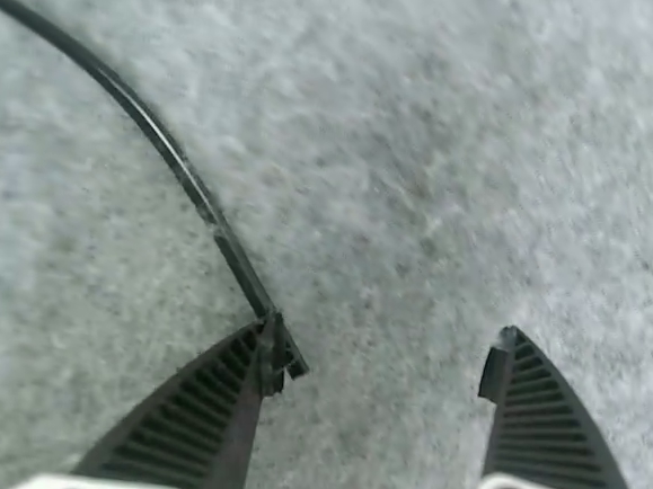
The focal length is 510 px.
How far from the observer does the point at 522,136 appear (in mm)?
159

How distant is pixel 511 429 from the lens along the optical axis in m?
0.096

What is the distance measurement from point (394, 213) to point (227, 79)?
0.057 meters

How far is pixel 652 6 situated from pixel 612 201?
72mm

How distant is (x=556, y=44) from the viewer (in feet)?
0.535

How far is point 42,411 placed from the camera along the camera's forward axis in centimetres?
11.2

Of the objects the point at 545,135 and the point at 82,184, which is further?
the point at 545,135

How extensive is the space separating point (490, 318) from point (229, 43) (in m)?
0.107

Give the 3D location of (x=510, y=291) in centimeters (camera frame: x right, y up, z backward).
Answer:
(5.7, -1.5, -15.8)

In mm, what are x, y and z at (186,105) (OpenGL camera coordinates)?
(-34, 33, -122)

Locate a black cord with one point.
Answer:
[149, 127]

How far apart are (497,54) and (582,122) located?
0.039m

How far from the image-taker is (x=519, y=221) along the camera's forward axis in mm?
159

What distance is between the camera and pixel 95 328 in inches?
4.57

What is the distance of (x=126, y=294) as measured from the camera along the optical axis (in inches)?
4.66

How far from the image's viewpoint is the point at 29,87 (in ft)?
0.363

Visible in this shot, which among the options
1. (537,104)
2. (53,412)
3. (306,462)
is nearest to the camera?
(53,412)

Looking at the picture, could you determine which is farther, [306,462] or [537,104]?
[537,104]
